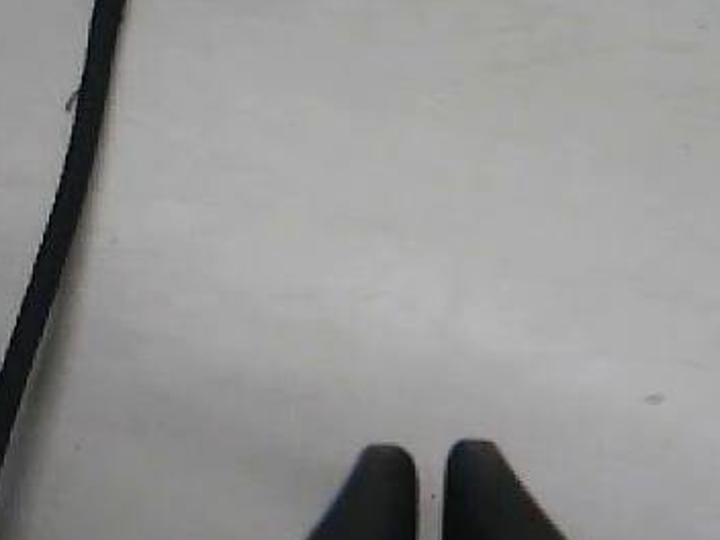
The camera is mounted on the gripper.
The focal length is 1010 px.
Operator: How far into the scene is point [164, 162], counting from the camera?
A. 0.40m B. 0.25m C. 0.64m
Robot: B
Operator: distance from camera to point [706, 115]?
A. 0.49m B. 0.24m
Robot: B
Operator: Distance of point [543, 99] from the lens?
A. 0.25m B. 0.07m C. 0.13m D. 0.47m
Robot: A
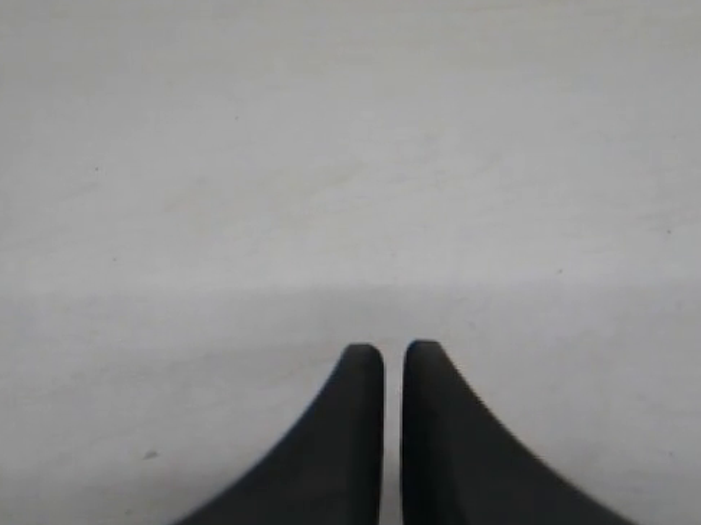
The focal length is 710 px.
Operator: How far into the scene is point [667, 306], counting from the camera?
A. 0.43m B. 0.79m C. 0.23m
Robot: C
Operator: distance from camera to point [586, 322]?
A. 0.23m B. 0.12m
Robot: A
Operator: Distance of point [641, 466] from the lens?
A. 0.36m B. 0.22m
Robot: B
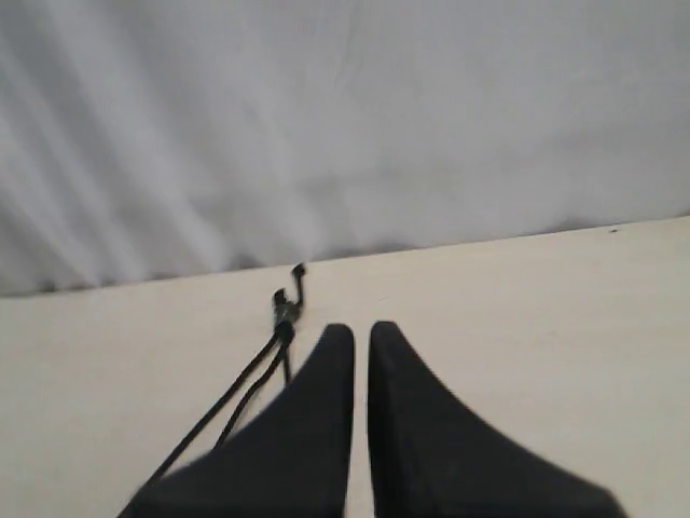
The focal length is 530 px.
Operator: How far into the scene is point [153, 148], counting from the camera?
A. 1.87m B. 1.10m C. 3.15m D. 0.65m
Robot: D
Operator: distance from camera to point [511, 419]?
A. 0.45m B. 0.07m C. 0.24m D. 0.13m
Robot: A
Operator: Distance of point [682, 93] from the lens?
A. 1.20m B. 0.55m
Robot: B
